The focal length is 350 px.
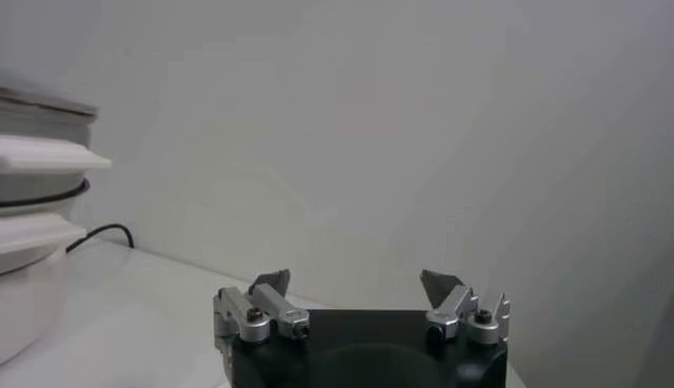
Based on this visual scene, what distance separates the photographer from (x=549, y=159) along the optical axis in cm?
50.0

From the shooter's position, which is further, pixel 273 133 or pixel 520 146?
pixel 273 133

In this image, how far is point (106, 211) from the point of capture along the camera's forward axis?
1.993 feet

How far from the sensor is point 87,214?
0.612 meters

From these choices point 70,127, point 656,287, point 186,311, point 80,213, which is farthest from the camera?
point 80,213

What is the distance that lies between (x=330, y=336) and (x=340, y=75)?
1.504ft

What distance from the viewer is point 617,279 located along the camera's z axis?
50.4 centimetres

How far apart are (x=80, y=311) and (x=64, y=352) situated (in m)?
0.078

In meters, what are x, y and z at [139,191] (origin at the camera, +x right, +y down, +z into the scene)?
(-0.350, -0.007, 0.596)

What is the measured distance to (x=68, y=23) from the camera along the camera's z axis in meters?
0.590

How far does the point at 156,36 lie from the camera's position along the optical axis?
1.873 ft

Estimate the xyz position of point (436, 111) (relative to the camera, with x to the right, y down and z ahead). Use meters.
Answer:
(0.143, -0.126, 0.517)

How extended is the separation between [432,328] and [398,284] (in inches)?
16.30

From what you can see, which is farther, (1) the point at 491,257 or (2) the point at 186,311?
(1) the point at 491,257

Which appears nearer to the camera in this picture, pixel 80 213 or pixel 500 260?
pixel 500 260

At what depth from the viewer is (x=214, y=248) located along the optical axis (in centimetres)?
58.6

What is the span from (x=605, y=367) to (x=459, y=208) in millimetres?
326

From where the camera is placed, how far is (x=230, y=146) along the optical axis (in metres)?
0.568

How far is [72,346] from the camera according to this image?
0.337 m

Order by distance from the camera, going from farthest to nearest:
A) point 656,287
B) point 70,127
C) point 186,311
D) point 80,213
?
point 80,213
point 656,287
point 186,311
point 70,127

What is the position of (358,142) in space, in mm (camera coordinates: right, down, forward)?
(27, -82, 538)

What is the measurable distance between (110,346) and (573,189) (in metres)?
0.617

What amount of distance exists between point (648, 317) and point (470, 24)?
502 millimetres
